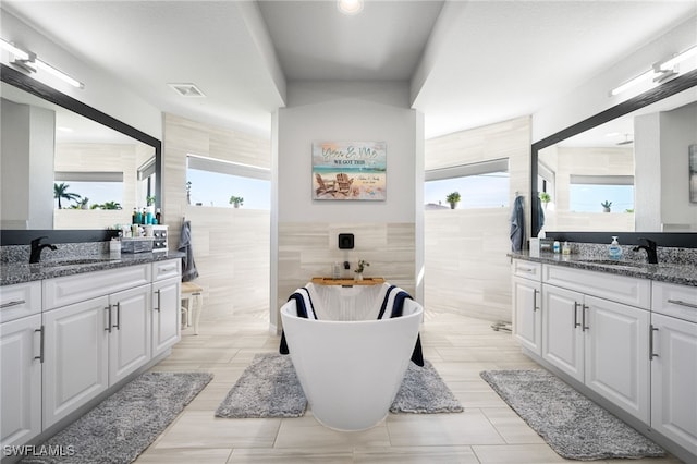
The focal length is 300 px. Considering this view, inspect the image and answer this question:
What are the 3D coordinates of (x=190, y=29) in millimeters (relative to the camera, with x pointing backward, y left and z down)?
(-2070, 1076, -1372)

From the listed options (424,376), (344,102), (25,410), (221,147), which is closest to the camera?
(25,410)

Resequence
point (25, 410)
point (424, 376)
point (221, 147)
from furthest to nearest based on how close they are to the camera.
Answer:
point (221, 147), point (424, 376), point (25, 410)

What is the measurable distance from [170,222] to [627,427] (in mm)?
4283

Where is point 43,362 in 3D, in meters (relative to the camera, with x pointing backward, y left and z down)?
(-1.52, 1.52, 0.65)

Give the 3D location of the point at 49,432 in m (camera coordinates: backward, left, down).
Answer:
(-1.63, 1.59, 1.07)

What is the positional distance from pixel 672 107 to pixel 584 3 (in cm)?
100

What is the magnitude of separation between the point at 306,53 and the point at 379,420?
305 cm

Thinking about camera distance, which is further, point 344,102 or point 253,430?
point 344,102

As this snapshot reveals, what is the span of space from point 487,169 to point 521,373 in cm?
255

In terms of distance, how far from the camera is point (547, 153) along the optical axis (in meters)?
3.32

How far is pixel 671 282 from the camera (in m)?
1.50

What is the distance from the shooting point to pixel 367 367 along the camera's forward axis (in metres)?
1.63

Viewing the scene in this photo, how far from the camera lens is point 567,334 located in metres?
2.17

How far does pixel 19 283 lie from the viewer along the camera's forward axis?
1.42 meters

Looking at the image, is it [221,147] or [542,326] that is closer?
[542,326]

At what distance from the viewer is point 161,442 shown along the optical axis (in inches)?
64.2

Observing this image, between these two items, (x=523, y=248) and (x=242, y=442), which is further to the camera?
(x=523, y=248)

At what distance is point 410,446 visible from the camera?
160 cm

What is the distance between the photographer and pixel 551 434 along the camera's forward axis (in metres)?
1.68

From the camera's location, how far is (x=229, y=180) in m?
4.21

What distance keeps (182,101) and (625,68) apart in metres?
4.05

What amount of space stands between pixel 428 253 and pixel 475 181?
46.9 inches
